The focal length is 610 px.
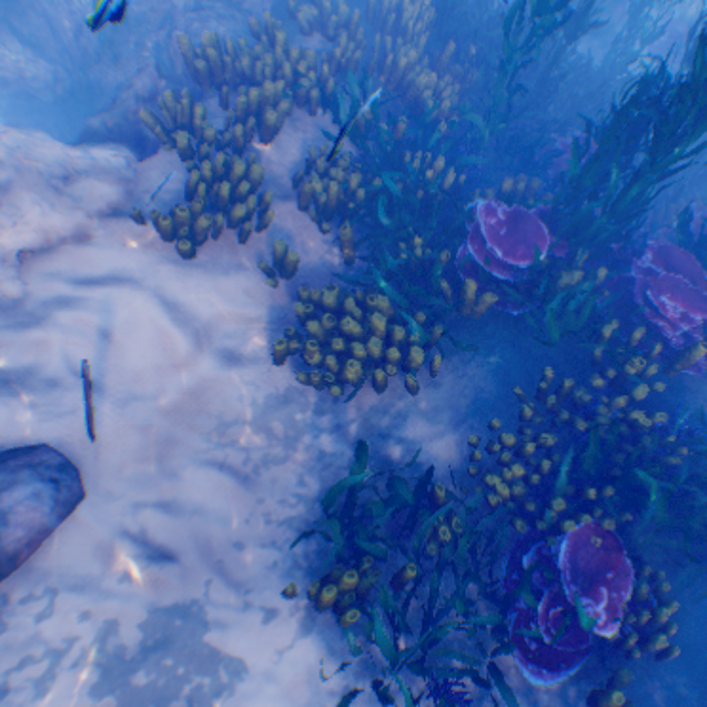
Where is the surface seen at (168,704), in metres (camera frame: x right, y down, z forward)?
(-1.54, 3.03, 5.42)

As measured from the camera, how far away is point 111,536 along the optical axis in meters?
6.05

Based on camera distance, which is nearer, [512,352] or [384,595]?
[384,595]

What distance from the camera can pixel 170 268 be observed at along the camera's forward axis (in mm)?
7484

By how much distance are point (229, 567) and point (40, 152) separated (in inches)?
203

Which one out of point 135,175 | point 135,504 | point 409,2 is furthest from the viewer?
point 409,2

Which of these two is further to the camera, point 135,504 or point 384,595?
point 135,504

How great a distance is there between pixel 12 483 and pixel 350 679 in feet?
11.7

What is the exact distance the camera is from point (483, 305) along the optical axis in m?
7.34

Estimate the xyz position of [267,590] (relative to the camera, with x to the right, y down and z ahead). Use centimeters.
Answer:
(-81, 237, 616)

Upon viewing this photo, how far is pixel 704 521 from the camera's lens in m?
6.26

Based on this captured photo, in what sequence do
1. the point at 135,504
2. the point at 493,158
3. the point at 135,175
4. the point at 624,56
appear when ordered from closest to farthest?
the point at 135,504
the point at 135,175
the point at 493,158
the point at 624,56

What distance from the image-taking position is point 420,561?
6674 millimetres

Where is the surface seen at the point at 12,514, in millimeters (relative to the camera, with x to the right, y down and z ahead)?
(-2898, 1419, 5770)

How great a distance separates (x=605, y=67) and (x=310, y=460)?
34.6 ft

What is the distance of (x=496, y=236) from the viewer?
7405 mm

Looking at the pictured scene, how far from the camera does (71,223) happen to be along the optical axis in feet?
24.4

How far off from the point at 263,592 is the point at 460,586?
6.64 feet

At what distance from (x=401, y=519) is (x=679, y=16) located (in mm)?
16608

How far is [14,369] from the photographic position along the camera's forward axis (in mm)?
6687

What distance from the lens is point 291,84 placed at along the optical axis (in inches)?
346

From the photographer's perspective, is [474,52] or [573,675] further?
[474,52]

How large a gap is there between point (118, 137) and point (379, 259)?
4.40 metres
